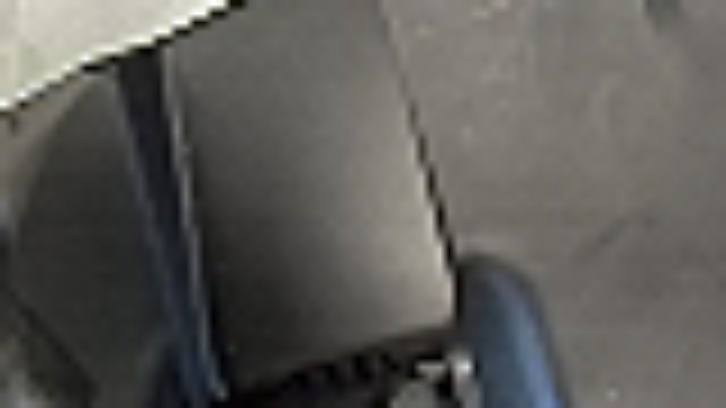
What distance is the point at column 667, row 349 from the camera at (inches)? about 14.5 in
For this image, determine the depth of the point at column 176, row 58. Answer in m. about 0.569 m
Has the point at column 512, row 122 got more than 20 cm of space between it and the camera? yes
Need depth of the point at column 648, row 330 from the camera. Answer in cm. about 37.2 cm
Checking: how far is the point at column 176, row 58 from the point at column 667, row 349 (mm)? about 372 mm
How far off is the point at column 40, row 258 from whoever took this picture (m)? about 0.559 m
